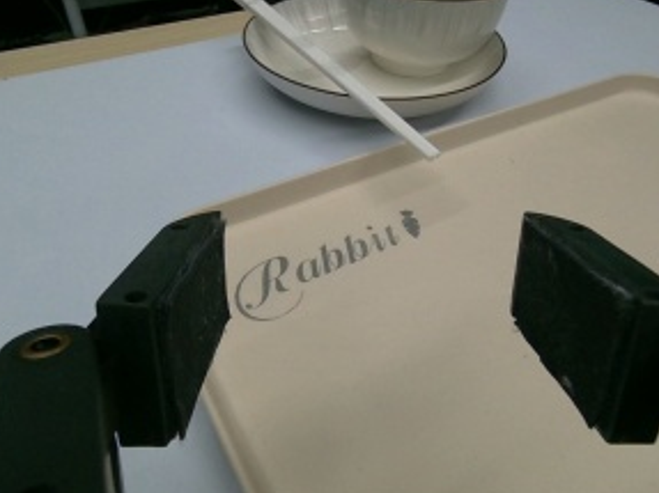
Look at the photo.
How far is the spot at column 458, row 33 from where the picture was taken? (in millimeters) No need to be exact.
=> Approx. 304 millimeters
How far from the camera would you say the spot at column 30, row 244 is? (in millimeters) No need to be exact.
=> Approx. 233 millimeters
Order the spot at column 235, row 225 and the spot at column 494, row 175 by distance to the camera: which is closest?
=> The spot at column 235, row 225
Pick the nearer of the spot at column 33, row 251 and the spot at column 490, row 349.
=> The spot at column 490, row 349
